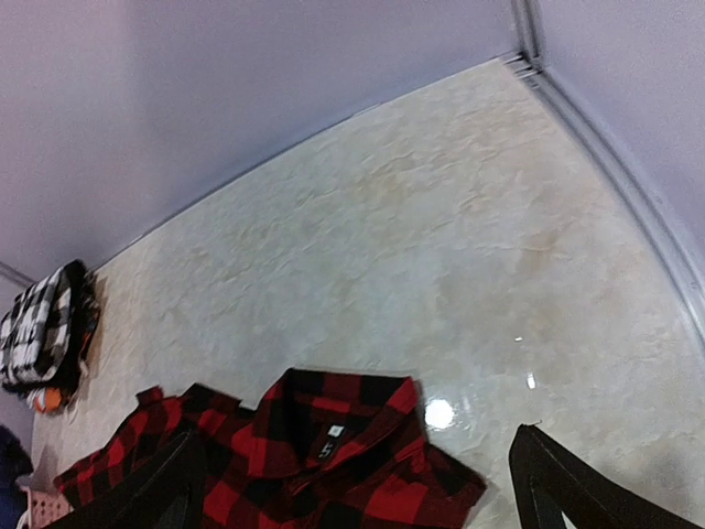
**Question:** Check whether the distance from the camera to the point at (582, 401) is below 100 mm.
**Answer:** Nope

**Question:** How much distance separates the camera from the point at (183, 154)? Measure in mm. Reply in plain English.
**Answer:** 549 mm or so.

**Question:** Distance of the point at (155, 244) from the lens? Measure in mm. Reply in plain English.
**Answer:** About 611 mm.

